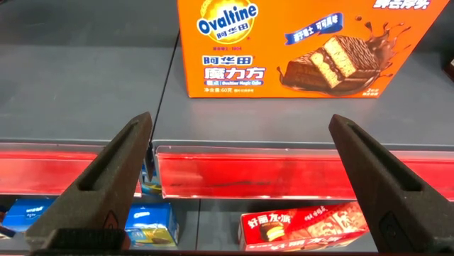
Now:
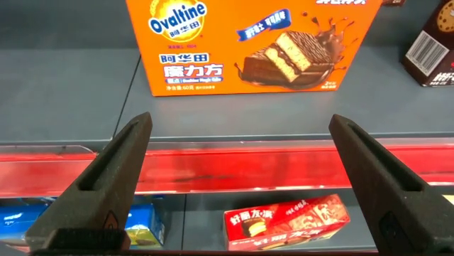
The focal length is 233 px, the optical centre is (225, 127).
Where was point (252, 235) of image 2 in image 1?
[270, 239]
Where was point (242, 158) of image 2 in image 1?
[284, 165]
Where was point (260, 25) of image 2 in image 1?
[310, 28]
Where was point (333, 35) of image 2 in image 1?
[385, 41]
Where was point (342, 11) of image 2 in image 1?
[400, 15]
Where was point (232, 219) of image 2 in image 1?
[249, 222]
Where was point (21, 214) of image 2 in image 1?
[42, 207]
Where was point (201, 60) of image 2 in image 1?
[244, 63]
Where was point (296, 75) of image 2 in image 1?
[338, 81]
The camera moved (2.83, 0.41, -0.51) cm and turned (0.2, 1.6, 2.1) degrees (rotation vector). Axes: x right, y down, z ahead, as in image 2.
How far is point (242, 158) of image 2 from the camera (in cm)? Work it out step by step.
Match in image 1: (284, 165)
Lens distortion: small
With the camera's turn undone = (284, 165) rotated by (-0.2, -1.6, -2.1) degrees = (279, 164)
Shift in x = 279 - 242 = 37 px
Pixels from centre = 279 - 225 = 54 px
Depth = (focal length * move right - pixels from centre * move ahead) / shift = (233 * 2.83 - 54 * (-0.51)) / 37 = (659.39 - (-27.54)) / 37 = 686.93 / 37 = 18.6 cm
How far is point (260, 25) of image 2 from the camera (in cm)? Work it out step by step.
Match in image 1: (310, 28)
Lens distortion: small
With the camera's turn undone = (310, 28) rotated by (-0.2, -1.6, -2.1) degrees = (299, 27)
Shift in x = 299 - 260 = 39 px
Pixels from centre = 299 - 225 = 74 px
Depth = (focal length * move right - pixels from centre * move ahead) / shift = (233 * 2.83 - 74 * (-0.51)) / 39 = (659.39 - (-37.74)) / 39 = 697.13 / 39 = 17.9 cm
